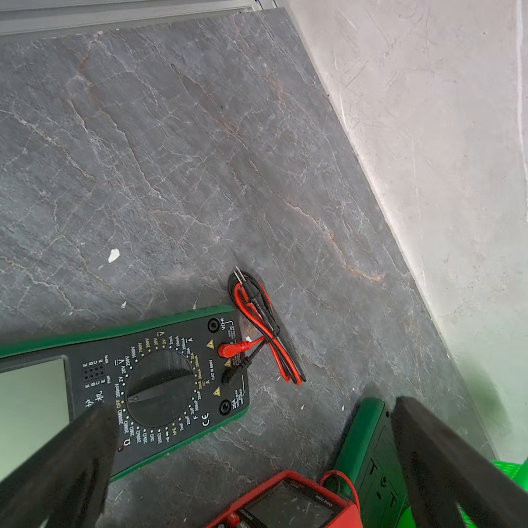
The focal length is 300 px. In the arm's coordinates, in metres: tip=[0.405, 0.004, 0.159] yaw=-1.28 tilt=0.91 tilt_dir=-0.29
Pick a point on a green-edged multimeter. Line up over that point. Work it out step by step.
Green-edged multimeter: at (10, 391)
Going straight down, the gripper lands at: (147, 378)
Offset right in the image ~ -0.068 m
Offset up in the image ~ -0.001 m
Image right, in the arm's axes = (cos(yaw), sin(yaw)) = (cos(-1.28), sin(-1.28)) = (0.287, -0.958)
Image up, in the arm's axes = (-sin(yaw), cos(yaw)) = (0.958, 0.287)
Move = offset right * image right + offset up * image up = -0.068 * (0.287, -0.958) + (-0.001) * (0.958, 0.287) = (-0.020, 0.065) m
Goal = tip + move = (0.405, 0.004) + (-0.020, 0.065) = (0.385, 0.069) m
Distance to move = sqrt((-0.020)**2 + 0.065**2) = 0.068 m
Lined up before the move (within 0.02 m)? 0.068 >= 0.02, so no
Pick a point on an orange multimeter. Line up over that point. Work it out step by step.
Orange multimeter: at (289, 503)
Going straight down, the gripper lands at: (147, 378)
Offset right in the image ~ 0.109 m
Offset up in the image ~ -0.090 m
Image right, in the arm's axes = (cos(yaw), sin(yaw)) = (cos(-1.28), sin(-1.28)) = (0.287, -0.958)
Image up, in the arm's axes = (-sin(yaw), cos(yaw)) = (0.958, 0.287)
Move = offset right * image right + offset up * image up = 0.109 * (0.287, -0.958) + (-0.090) * (0.958, 0.287) = (-0.055, -0.130) m
Goal = tip + move = (0.405, 0.004) + (-0.055, -0.130) = (0.350, -0.126) m
Distance to move = sqrt((-0.055)**2 + (-0.130)**2) = 0.141 m
Lined up before the move (within 0.02 m)? 0.141 >= 0.02, so no
